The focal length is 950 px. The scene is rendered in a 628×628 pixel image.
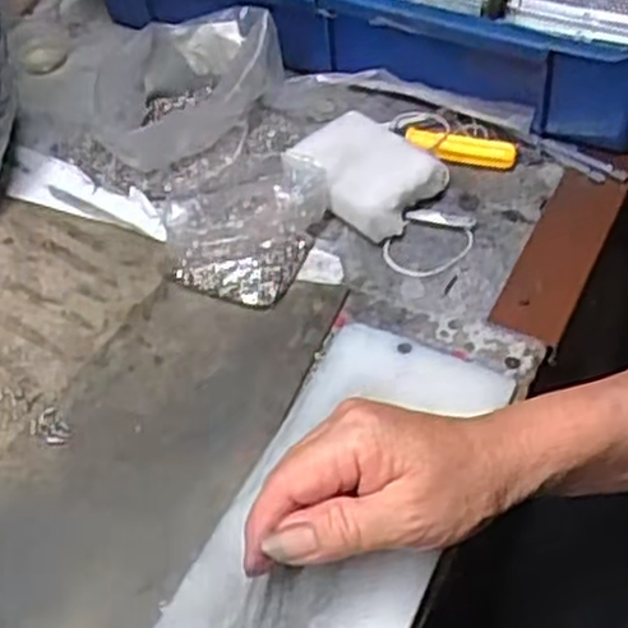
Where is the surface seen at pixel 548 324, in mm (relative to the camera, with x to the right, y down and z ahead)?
(121, 6, 487)

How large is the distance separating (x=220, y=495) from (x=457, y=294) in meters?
0.17

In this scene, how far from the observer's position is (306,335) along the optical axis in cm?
50.0

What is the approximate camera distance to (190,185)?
56.7cm

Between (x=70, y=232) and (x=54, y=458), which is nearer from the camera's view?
(x=54, y=458)

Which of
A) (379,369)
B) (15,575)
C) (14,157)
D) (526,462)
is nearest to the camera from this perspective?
(526,462)

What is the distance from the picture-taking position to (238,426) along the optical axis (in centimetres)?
47.0

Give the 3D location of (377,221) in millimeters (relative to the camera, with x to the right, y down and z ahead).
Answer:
(35, -52, 527)

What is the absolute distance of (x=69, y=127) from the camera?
61.7 cm

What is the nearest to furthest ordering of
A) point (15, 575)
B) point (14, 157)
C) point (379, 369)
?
point (15, 575) → point (379, 369) → point (14, 157)

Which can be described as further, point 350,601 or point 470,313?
point 470,313

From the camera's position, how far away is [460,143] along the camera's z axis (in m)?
0.57

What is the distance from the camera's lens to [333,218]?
55.0cm

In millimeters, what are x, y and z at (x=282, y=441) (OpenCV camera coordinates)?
(-15, 60, 451)

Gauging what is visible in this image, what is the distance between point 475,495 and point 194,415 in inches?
6.52

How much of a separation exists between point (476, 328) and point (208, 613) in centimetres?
19.6

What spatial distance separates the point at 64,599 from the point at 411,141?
31.9cm

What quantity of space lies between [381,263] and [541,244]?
0.09m

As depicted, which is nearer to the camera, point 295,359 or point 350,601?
point 350,601

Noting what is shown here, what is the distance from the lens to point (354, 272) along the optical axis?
524 millimetres

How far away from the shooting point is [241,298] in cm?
51.4

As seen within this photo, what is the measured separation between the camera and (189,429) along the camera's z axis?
0.47m

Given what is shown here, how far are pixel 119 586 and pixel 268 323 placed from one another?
15.4 centimetres
